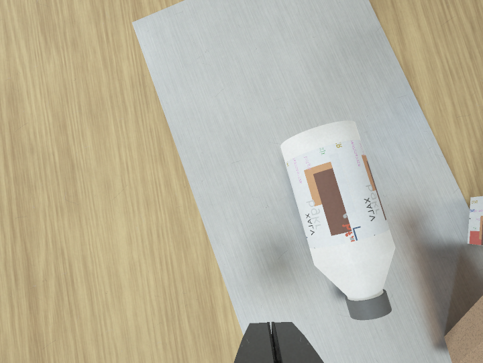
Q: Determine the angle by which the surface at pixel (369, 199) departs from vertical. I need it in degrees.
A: 55 degrees
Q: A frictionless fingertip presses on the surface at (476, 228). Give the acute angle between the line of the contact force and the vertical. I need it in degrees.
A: 90 degrees
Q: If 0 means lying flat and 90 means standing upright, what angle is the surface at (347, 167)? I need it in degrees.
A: 15 degrees
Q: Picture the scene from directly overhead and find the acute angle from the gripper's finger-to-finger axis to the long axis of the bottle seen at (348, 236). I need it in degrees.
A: 77 degrees
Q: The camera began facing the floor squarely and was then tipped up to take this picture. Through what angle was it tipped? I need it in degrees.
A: 9 degrees
